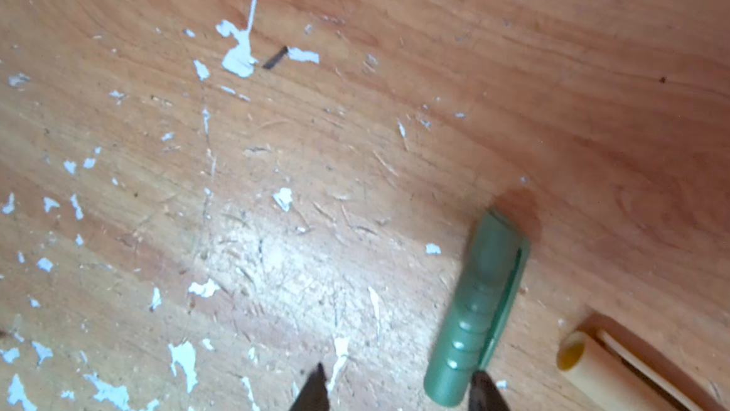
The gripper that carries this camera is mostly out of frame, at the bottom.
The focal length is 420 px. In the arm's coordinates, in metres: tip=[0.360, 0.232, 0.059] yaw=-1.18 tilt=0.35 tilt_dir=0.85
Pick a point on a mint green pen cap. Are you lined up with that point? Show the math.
Mint green pen cap: pixel (497, 256)
Going straight down, the gripper lands at: (423, 305)
Error right in the image ≈ 0.021 m
Error up in the image ≈ 0.020 m
Image right, in the arm's axes = (cos(yaw), sin(yaw)) = (cos(-1.18), sin(-1.18)) = (0.381, -0.925)
Image up, in the arm's axes = (-sin(yaw), cos(yaw)) = (0.925, 0.381)
Move = error right × image right + error up × image up = 0.021 × (0.381, -0.925) + 0.020 × (0.925, 0.381) = (0.027, -0.012) m
Goal = tip + move = (0.360, 0.232) + (0.027, -0.012) = (0.387, 0.220) m
Length of the move = √(0.027² + (-0.012)²) = 0.030 m
Lined up (within 0.02 m)? 0.030 ≥ 0.02, so no
